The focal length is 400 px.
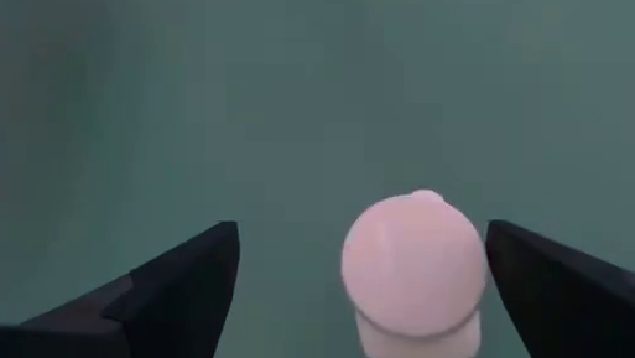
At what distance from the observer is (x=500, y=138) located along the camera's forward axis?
21.2cm

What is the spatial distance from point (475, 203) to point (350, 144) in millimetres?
74

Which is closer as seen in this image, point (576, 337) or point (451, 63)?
point (576, 337)

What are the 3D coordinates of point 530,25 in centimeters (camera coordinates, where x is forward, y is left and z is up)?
(24.2, -13.2, 9.5)

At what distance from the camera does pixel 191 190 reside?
0.763 feet

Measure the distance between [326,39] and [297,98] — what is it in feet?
0.17

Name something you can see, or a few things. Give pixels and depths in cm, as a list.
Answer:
- white-capped medicine bottle (414,269): 10.5 cm

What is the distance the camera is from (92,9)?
327 millimetres

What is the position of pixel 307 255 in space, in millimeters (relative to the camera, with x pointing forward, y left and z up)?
(203, 5, -39)

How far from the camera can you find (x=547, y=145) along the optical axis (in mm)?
205

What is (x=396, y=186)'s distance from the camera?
211 millimetres

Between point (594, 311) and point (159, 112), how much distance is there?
0.842ft

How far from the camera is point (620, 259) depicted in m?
0.18

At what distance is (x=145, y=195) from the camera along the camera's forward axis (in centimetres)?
23.7

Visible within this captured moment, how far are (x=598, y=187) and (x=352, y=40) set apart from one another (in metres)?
0.17

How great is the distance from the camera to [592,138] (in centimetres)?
20.3

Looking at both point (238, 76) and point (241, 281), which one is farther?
point (238, 76)

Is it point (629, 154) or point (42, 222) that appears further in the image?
point (42, 222)
